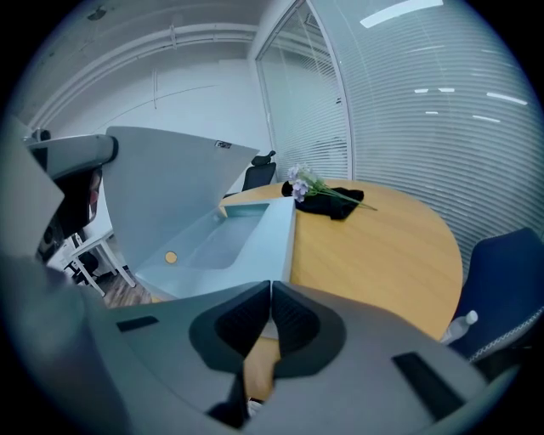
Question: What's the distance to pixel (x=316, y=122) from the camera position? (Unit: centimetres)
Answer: 82.7 cm

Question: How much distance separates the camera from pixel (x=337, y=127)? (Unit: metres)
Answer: 0.693 m

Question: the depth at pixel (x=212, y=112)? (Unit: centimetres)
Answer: 129.6 cm

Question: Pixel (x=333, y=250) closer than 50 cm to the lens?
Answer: Yep

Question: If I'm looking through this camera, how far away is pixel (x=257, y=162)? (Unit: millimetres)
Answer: 1458 mm

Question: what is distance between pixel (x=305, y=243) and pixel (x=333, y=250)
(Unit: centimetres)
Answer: 5.9 cm

